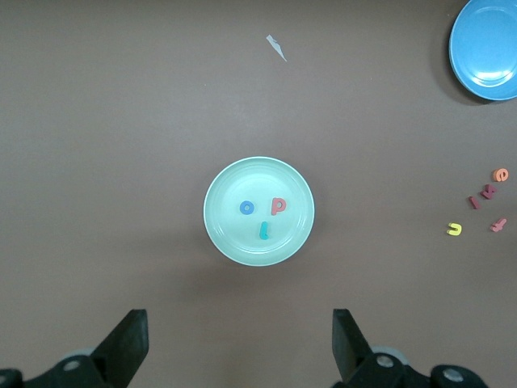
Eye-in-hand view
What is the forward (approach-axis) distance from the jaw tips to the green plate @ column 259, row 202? 41.7 centimeters.
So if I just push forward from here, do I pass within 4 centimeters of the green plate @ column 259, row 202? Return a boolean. True
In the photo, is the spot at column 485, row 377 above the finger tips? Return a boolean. False.
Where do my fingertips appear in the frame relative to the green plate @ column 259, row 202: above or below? Below.
